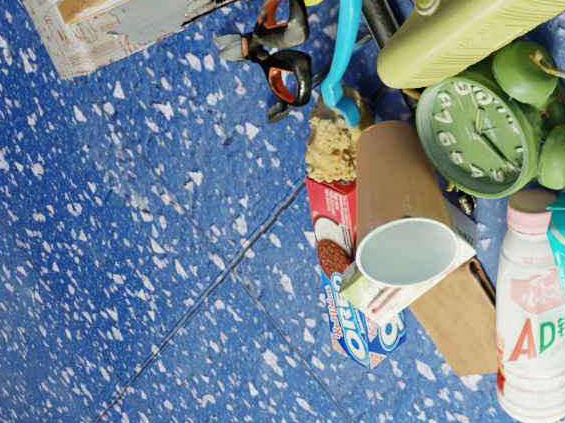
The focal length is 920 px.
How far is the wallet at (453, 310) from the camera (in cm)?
84.0
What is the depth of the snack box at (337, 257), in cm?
86.9
